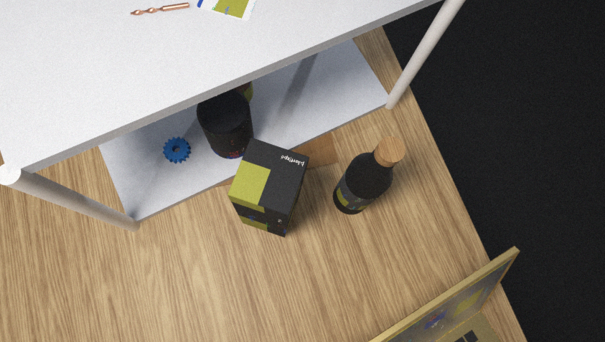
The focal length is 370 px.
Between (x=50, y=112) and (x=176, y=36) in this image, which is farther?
(x=176, y=36)

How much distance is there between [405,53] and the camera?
173.4cm

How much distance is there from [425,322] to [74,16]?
19.01 inches

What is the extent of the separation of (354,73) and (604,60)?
180.6 centimetres

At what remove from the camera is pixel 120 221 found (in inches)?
20.24

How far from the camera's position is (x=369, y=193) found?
478 mm

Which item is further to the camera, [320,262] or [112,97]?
[320,262]

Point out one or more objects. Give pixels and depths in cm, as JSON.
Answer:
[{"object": "bottle", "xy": [368, 176], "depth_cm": 45.4}, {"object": "box", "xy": [268, 186], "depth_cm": 41.2}, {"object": "can", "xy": [226, 123], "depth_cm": 51.0}]

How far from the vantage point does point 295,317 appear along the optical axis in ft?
1.841

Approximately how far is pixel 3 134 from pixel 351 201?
1.313ft

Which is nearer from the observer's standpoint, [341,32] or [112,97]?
[112,97]

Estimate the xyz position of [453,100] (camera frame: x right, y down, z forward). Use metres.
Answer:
(0.684, -0.321, 1.679)

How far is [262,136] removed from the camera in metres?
0.626

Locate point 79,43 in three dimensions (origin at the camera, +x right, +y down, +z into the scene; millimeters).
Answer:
(-209, -120, 349)

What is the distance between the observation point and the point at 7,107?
326mm

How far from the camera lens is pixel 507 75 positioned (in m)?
1.737

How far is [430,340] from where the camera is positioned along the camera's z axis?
516 mm

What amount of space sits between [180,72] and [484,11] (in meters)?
1.930
